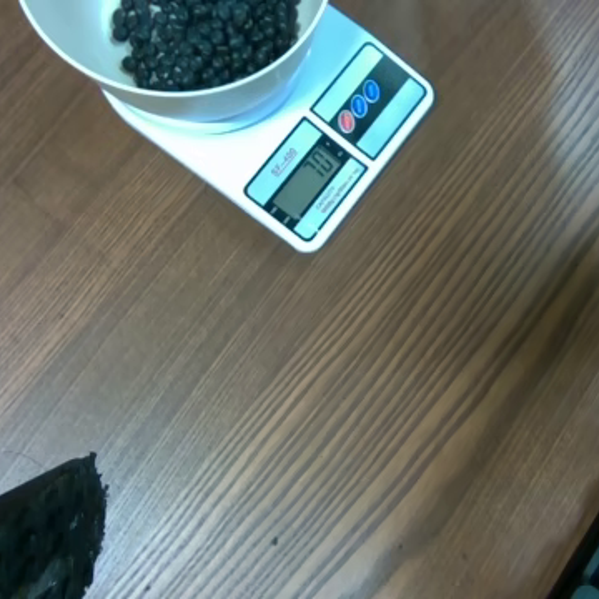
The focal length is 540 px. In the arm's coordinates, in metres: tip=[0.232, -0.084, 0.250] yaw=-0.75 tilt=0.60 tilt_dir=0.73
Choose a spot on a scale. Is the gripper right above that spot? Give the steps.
Scale: at (295, 157)
Going straight down, the gripper lands at: (337, 409)
Gap right in the image ≈ -0.032 m
Gap up in the image ≈ 0.164 m
Image right, in the arm's axes = (cos(yaw), sin(yaw)) = (cos(-0.75), sin(-0.75)) = (0.732, -0.682)
Image up, in the arm's axes = (-sin(yaw), cos(yaw)) = (0.682, 0.732)
Move = gap right × image right + gap up × image up = -0.032 × (0.732, -0.682) + 0.164 × (0.682, 0.732) = (0.088, 0.142) m
New position = tip + move = (0.232, -0.084) + (0.088, 0.142) = (0.320, 0.058) m
Distance to move = √(0.088² + 0.142²) = 0.167 m
Lined up (within 0.02 m)? 0.167 ≥ 0.02, so no
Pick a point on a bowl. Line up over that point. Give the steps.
Bowl: at (67, 35)
Going straight down, the gripper lands at: (337, 409)
Gap right in the image ≈ -0.153 m
Gap up in the image ≈ 0.203 m
Image right, in the arm's axes = (cos(yaw), sin(yaw)) = (cos(-0.75), sin(-0.75)) = (0.732, -0.682)
Image up, in the arm's axes = (-sin(yaw), cos(yaw)) = (0.682, 0.732)
Move = gap right × image right + gap up × image up = -0.153 × (0.732, -0.682) + 0.203 × (0.682, 0.732) = (0.026, 0.253) m
New position = tip + move = (0.232, -0.084) + (0.026, 0.253) = (0.258, 0.169) m
Distance to move = √(0.026² + 0.253²) = 0.254 m
Lined up to begin with (within 0.02 m)? 0.254 ≥ 0.02, so no
